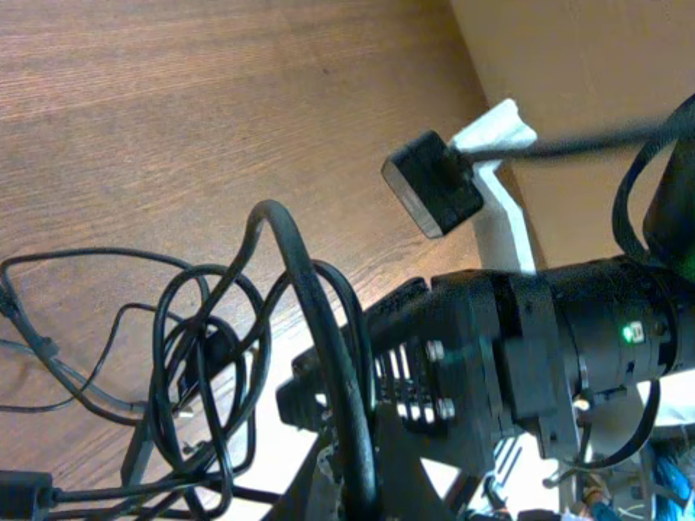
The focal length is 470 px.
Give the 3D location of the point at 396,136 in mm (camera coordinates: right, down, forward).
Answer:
(71, -179, 676)

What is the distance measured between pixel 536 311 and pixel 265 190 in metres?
0.385

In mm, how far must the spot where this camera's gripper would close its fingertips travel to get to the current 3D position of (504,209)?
118

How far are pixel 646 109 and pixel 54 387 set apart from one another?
0.867 metres

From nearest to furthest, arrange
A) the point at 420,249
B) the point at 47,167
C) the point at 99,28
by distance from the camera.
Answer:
the point at 47,167
the point at 99,28
the point at 420,249

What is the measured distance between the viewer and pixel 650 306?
182 millimetres

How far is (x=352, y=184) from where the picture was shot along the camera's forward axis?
1.953 ft

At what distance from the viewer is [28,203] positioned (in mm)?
355

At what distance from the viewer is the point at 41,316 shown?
0.348 m

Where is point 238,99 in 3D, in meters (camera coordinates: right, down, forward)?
(-0.114, -0.169, 0.499)

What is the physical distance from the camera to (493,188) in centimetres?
18.6

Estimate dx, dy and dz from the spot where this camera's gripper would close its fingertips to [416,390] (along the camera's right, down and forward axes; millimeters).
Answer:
(21, 14, 77)

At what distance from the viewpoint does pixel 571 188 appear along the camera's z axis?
859mm

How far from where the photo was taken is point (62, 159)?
1.231ft

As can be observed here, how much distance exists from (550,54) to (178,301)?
2.424ft

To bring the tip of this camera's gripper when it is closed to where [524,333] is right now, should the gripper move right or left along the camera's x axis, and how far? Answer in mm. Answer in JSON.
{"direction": "right", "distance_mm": 56}

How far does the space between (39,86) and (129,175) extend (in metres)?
0.089

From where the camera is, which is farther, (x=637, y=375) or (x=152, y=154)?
(x=152, y=154)

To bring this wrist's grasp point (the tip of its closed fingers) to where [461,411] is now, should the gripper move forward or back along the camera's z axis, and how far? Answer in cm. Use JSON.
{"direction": "forward", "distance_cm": 6.5}

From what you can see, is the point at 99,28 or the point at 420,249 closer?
the point at 99,28

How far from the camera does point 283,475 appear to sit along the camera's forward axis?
457 millimetres

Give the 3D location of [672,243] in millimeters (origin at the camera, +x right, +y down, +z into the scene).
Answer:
(121, -6, 168)

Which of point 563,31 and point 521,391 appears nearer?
point 521,391

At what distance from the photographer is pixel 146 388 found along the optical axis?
15.24 inches

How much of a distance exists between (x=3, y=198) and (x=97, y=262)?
0.244ft

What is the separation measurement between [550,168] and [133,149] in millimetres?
734

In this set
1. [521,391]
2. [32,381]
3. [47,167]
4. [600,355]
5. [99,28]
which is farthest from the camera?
[99,28]
